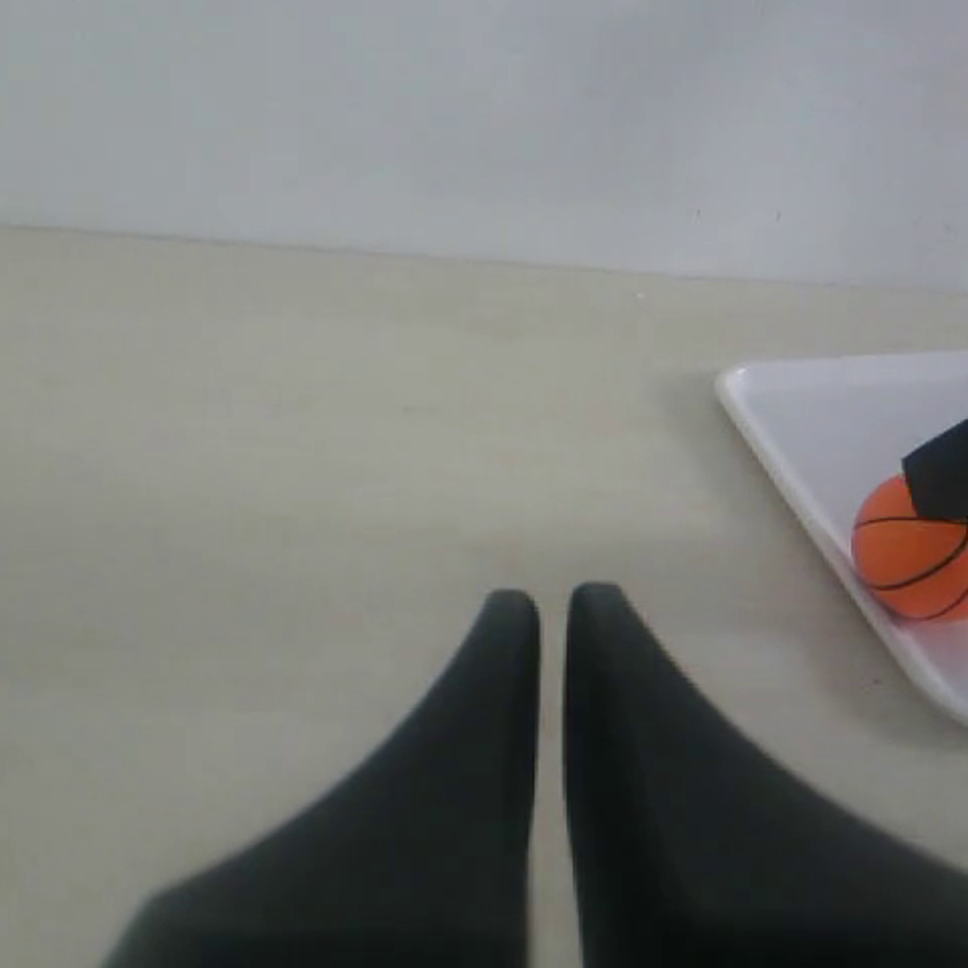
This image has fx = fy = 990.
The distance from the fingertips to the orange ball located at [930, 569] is 30.4 centimeters.
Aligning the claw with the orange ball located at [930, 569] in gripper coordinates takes 14.5 centimeters right and 11.1 centimeters down.
